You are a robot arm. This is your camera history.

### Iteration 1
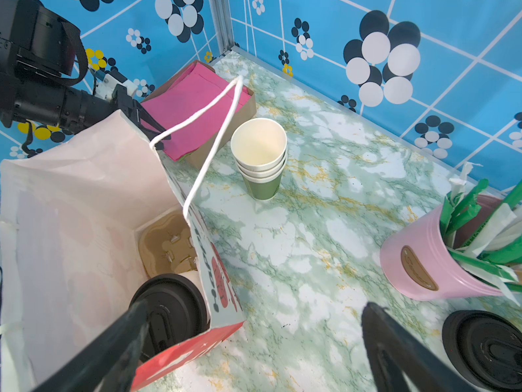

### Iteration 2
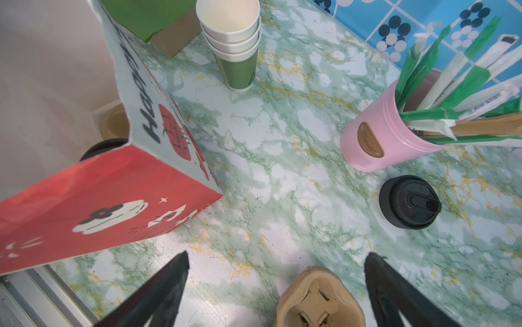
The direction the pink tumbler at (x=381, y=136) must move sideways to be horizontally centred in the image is left.
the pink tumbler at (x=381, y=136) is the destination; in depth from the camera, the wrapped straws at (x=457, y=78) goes farther
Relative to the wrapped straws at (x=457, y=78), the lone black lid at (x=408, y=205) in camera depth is farther.
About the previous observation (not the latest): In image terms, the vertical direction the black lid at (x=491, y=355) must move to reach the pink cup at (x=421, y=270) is up.
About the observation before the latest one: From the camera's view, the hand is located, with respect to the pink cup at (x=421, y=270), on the left.
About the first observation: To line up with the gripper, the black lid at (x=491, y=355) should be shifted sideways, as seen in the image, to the left.
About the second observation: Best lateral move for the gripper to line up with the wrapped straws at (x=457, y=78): right.
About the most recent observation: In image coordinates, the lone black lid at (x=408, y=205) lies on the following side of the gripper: right.
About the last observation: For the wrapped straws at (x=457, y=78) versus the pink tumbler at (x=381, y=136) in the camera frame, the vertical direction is up.
